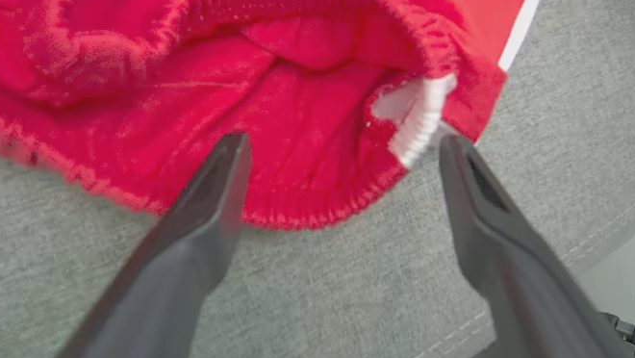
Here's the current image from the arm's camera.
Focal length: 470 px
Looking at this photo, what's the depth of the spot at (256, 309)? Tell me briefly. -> Seen from the camera, the spot at (256, 309) lies at a depth of 4.8 inches.
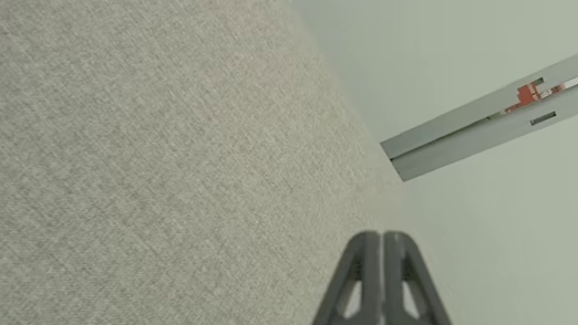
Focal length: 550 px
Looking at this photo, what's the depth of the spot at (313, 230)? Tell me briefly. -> Seen from the camera, the spot at (313, 230) lies at a depth of 11.6 inches.
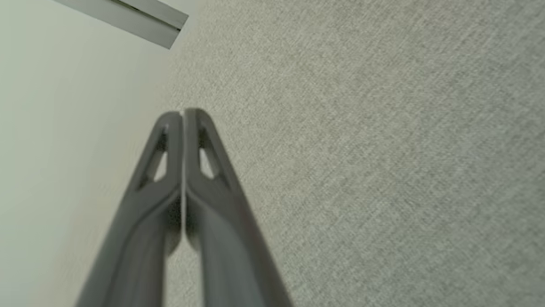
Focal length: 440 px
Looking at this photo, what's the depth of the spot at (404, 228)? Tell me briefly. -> Seen from the camera, the spot at (404, 228) lies at a depth of 7.3 inches.
